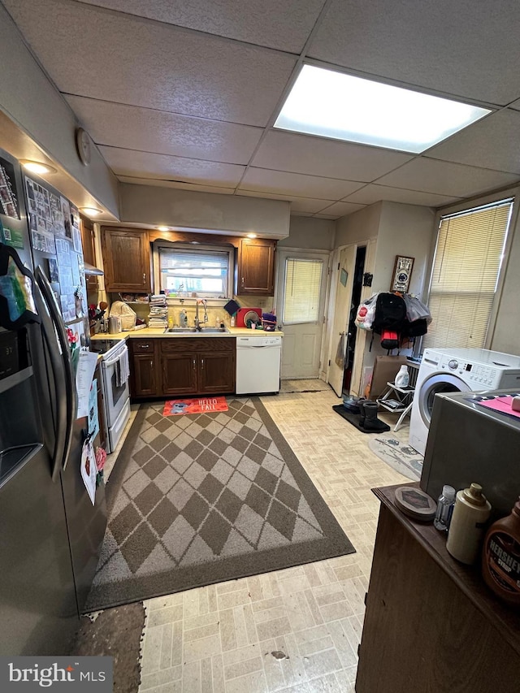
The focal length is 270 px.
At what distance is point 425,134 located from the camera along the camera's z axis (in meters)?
1.83

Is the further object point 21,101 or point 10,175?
point 21,101

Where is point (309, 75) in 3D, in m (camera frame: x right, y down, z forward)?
(0.26, -1.40, 1.39)

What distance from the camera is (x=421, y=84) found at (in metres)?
1.37

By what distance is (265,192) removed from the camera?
3090mm

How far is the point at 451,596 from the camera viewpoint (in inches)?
25.6

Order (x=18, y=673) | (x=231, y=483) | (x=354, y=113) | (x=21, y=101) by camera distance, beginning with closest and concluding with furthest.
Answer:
1. (x=18, y=673)
2. (x=21, y=101)
3. (x=354, y=113)
4. (x=231, y=483)

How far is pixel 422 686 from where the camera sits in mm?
710

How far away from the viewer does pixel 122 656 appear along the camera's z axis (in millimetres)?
1118

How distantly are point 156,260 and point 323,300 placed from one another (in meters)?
2.62

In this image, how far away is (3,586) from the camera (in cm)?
73

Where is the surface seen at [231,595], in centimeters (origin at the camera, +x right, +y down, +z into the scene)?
(-15, 126, 137)

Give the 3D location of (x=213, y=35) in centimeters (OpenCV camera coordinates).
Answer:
(-20, -133, 115)

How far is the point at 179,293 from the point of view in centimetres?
384

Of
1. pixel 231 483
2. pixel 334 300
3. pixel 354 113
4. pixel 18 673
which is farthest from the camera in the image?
pixel 334 300

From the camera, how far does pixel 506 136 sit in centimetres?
177

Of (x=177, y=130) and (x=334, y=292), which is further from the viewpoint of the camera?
(x=334, y=292)

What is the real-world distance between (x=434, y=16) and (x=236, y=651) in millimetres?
2673

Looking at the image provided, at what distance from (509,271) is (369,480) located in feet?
7.65

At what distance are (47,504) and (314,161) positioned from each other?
2737 mm

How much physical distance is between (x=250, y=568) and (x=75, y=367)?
139 centimetres

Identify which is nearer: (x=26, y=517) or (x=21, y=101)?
(x=26, y=517)

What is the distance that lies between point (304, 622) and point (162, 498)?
1.15 meters
